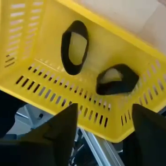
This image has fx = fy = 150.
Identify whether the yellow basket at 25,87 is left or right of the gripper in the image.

left

